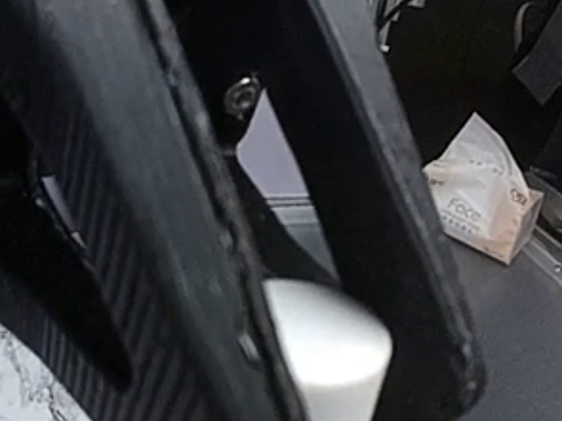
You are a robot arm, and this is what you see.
> What's the z-distance of point (471, 193) from the camera, in centimeters? No need to be exact. Just the number.
72
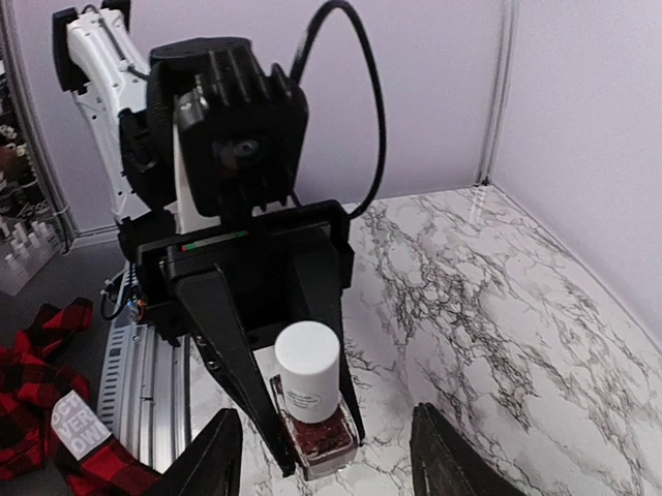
> What's the z-distance of point (358, 369) from the camera, in centimeters? No need to be exact. Just the number.
43
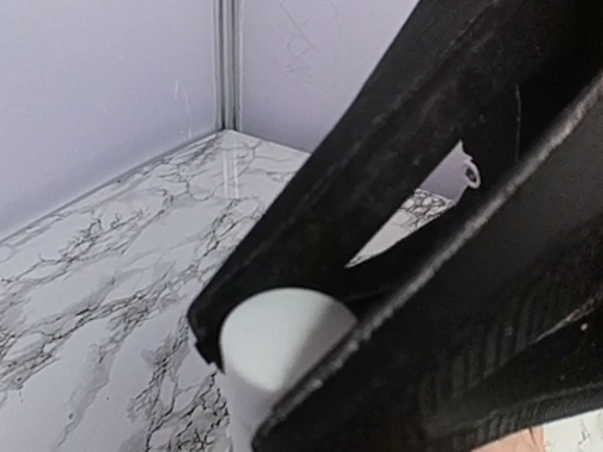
> What's the z-distance of point (256, 273) from the camera, in centimeters? No need to be exact. Just the number.
6
